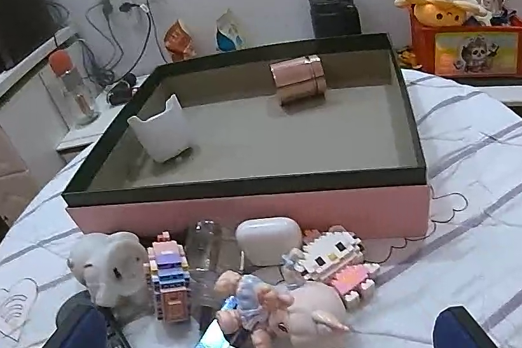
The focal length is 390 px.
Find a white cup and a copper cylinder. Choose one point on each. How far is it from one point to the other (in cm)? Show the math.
White cup: pixel (161, 133), depth ≈ 36.0 cm
Copper cylinder: pixel (298, 80), depth ≈ 38.5 cm
Gap in the image plane ≈ 14.5 cm
Depth gap = 38.5 - 36.0 = 2.5 cm
Straight-line distance = √(gap in the image plane² + depth gap²) = √(14.5² + 2.5²) = 14.7 cm
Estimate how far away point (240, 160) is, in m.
0.36
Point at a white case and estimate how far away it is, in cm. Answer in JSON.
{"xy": [267, 237], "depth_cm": 24.7}
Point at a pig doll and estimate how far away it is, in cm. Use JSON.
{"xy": [307, 316], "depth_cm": 19.0}
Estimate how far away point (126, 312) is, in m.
0.26
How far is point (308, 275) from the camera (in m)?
0.23
